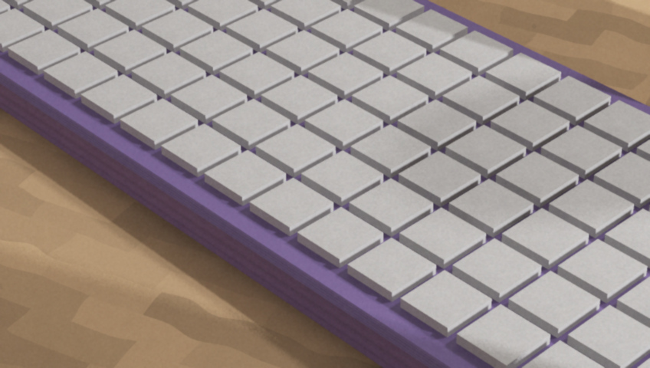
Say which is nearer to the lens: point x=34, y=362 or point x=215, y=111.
point x=34, y=362
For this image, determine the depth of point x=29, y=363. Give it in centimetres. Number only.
42
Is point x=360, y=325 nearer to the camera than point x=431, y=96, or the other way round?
point x=360, y=325
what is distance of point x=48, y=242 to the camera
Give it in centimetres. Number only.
46
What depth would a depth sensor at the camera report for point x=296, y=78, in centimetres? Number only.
50
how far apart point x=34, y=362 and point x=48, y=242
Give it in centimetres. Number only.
5
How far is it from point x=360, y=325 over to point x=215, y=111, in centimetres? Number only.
10
